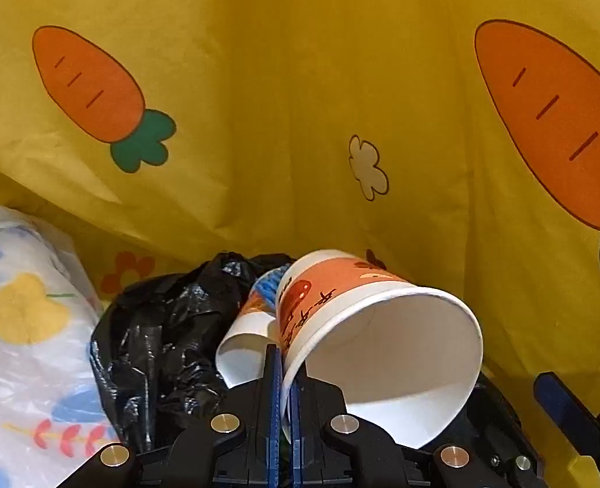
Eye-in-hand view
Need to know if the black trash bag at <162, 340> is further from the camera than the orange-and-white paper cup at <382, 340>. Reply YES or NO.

YES

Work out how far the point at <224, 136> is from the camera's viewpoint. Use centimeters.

about 30.0 centimeters

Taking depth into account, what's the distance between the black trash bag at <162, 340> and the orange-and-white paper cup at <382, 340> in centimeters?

about 12.0 centimeters

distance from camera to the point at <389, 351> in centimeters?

about 15.1 centimeters

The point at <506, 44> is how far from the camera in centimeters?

about 14.5 centimeters

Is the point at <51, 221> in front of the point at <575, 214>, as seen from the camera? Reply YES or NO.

NO

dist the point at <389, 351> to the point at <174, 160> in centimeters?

about 23.7 centimeters

